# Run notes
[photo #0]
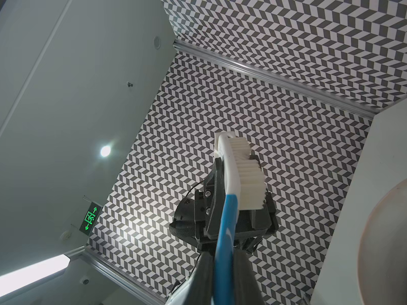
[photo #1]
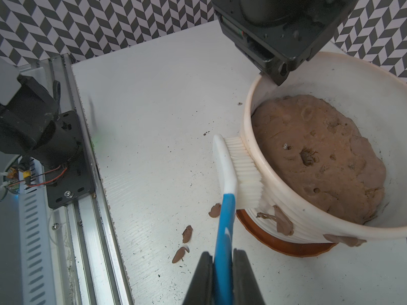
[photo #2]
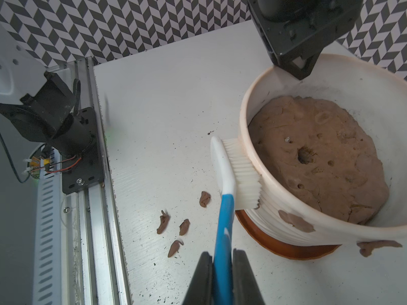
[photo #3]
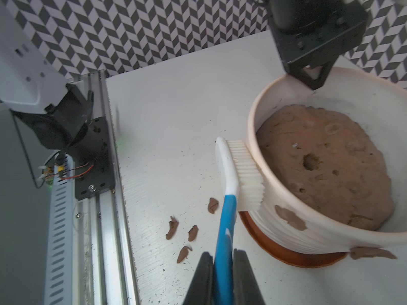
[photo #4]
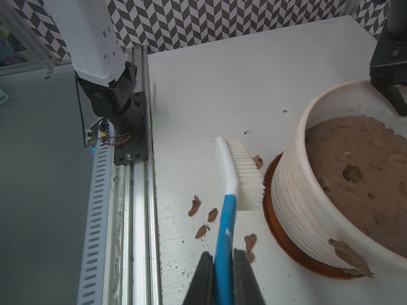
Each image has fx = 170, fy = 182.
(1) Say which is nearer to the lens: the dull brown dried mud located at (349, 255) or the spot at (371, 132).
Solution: the dull brown dried mud located at (349, 255)
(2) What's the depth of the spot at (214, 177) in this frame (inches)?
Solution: 13.4 inches
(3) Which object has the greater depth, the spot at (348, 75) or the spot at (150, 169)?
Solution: the spot at (348, 75)
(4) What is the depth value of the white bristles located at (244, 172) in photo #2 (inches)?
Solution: 5.0 inches
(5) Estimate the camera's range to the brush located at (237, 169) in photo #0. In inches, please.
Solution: 4.7 inches
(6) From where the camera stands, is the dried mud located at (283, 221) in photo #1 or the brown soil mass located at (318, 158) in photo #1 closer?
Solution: the dried mud
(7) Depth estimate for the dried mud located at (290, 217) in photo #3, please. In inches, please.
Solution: 5.6 inches
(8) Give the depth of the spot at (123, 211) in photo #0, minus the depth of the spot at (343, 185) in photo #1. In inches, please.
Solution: 23.0 inches
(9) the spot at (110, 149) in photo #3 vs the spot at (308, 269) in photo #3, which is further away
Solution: the spot at (110, 149) in photo #3
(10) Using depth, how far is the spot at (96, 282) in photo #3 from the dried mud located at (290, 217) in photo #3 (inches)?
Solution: 11.5 inches
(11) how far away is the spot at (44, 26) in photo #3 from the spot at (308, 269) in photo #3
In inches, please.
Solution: 28.5 inches
